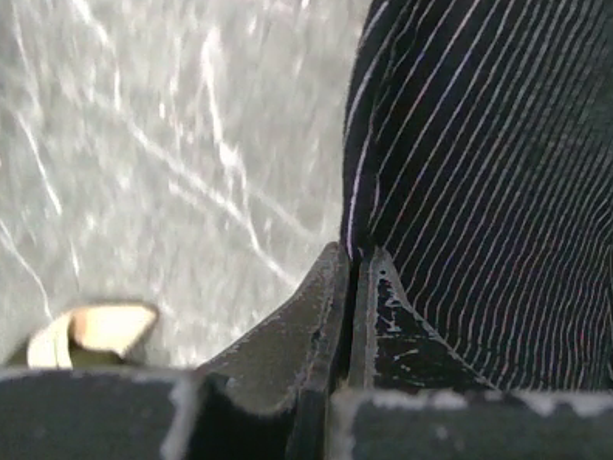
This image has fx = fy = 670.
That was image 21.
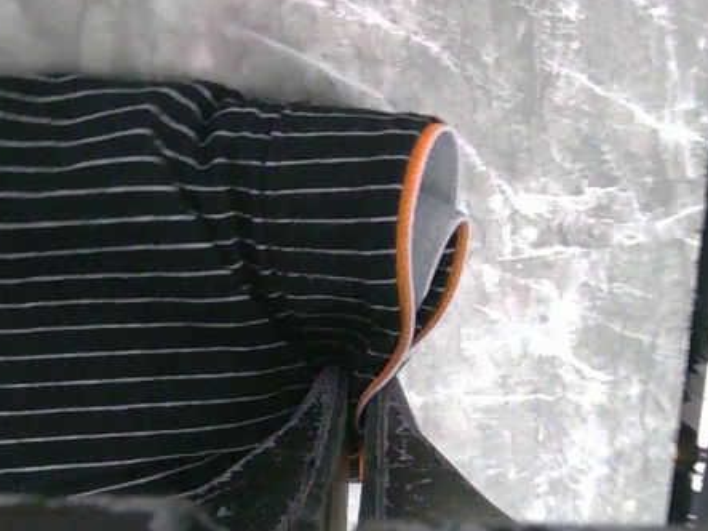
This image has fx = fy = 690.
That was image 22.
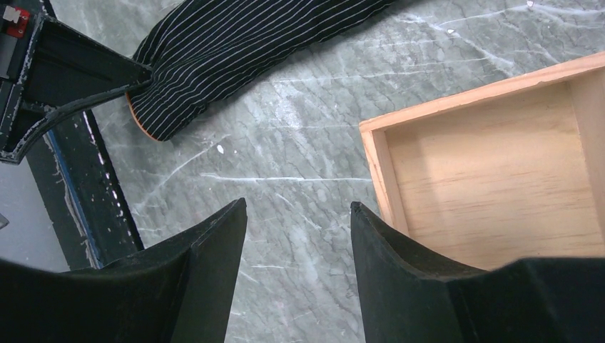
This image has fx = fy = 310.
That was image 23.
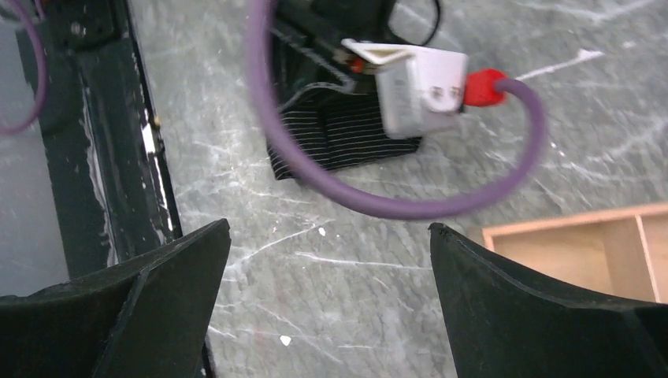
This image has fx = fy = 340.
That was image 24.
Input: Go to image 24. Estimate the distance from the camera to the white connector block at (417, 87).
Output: 17.5 cm.
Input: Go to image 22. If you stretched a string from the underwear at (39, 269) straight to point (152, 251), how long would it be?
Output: 2.1 cm.
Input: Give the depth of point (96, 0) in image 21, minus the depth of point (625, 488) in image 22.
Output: 29.0 cm.
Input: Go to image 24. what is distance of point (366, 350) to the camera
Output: 31.0 cm.
